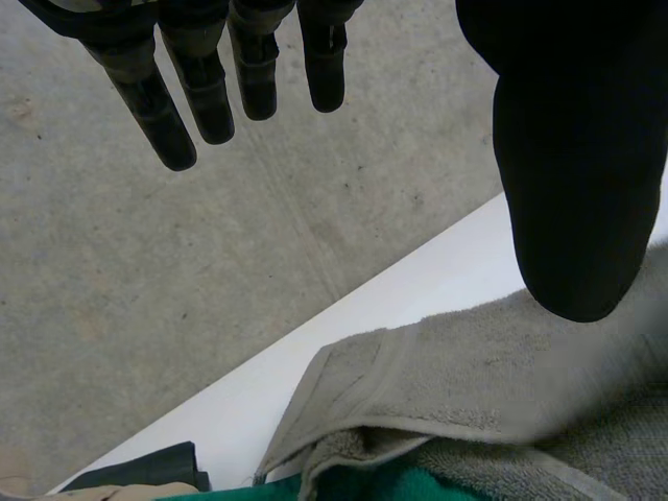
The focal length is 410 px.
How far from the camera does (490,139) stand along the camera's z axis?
2.601 ft

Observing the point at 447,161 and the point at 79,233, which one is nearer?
the point at 79,233

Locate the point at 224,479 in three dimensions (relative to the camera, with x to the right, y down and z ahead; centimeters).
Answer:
(-8.8, 18.1, 32.7)

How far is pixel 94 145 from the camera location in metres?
0.506

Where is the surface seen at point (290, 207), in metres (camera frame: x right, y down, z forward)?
(-0.066, -0.070, 0.616)

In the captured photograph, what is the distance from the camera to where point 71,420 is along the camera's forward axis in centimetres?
49.2

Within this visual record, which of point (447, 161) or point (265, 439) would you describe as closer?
point (265, 439)

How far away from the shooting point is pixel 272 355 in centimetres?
54.9

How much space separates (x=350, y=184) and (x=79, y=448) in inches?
20.14

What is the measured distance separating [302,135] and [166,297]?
1.008 feet

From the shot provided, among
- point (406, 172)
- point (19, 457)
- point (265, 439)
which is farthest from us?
point (406, 172)

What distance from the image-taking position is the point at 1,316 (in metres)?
0.465

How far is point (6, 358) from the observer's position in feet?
1.532

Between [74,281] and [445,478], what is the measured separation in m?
0.479

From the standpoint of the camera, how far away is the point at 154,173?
536 mm

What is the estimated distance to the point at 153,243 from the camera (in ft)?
1.753

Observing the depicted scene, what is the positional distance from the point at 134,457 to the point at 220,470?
17.6 cm

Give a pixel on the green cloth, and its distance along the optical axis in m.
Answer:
(386, 482), 0.219 m
